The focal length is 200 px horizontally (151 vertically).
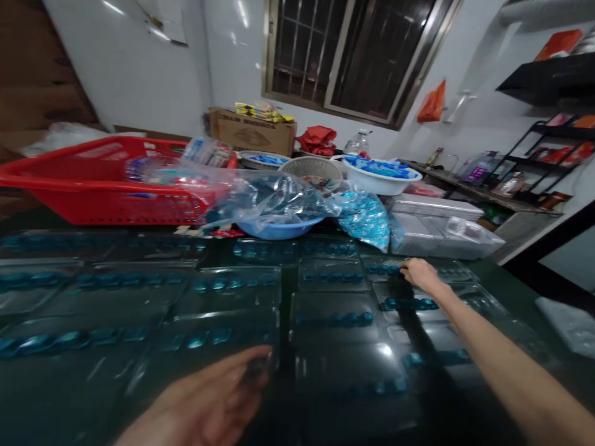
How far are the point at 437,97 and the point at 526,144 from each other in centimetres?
100.1

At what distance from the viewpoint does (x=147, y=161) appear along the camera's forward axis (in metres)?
0.684

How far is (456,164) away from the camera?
1845 mm

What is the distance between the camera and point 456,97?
1427mm

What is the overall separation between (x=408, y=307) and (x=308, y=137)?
125.0 cm

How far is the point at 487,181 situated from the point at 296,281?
201.0 cm

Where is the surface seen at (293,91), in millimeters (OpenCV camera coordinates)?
(-22, -1488, 1663)

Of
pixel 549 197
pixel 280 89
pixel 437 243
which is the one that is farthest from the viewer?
pixel 280 89

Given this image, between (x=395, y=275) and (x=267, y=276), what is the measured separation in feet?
0.978

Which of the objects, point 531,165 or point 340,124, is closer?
point 531,165

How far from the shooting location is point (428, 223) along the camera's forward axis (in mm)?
533

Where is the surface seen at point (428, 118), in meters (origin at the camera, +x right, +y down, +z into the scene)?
(1.276, -1.382, 1.654)

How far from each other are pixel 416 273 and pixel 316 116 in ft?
6.211

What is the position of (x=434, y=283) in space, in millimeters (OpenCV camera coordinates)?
(259, 156, 331)

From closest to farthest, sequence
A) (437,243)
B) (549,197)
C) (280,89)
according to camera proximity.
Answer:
(437,243) → (549,197) → (280,89)

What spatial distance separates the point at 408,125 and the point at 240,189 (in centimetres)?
225.0

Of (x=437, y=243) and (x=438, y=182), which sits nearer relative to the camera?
(x=437, y=243)

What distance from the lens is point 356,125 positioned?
70.24 inches

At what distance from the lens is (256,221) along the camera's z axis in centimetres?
40.6

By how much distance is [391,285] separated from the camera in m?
0.419

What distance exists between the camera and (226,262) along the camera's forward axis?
17.99 inches

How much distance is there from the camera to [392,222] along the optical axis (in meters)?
0.554

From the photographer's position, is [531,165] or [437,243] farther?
[531,165]
